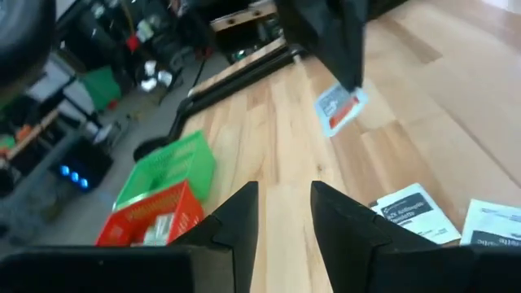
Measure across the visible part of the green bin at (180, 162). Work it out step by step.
Physical size ~ 16.7 cm
Edge pixels: (114, 205), (214, 159)
Size in the image = sqrt((214 - 114)**2 + (205 - 159)**2) = 110 px
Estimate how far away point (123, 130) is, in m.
4.186
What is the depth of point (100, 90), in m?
4.432
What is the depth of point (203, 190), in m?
0.384
